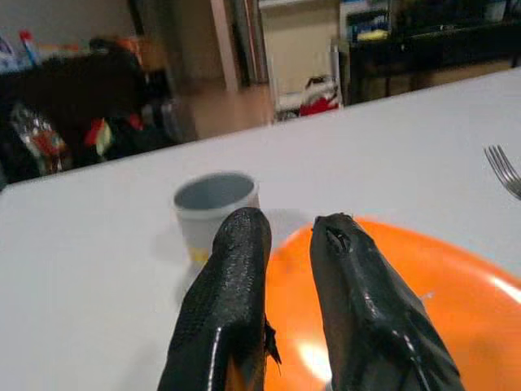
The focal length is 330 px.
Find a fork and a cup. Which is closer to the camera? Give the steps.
Fork: at (507, 175), depth: about 39.5 cm
Cup: at (203, 203), depth: about 33.6 cm
Comparison: 33.6 < 39.5
Closer: cup
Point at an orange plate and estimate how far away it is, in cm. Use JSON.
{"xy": [470, 297], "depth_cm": 24.6}
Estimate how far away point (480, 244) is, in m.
0.303
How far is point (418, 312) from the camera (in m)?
0.062
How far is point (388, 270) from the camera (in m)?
0.068
